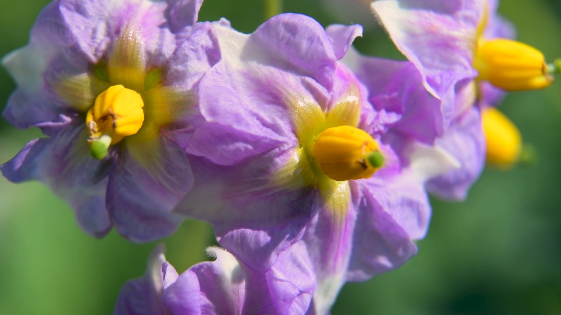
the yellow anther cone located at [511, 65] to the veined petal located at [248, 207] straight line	3.7 cm
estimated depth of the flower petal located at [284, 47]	9.6 cm
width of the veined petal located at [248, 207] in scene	1.1 cm
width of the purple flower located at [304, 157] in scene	2.8 cm
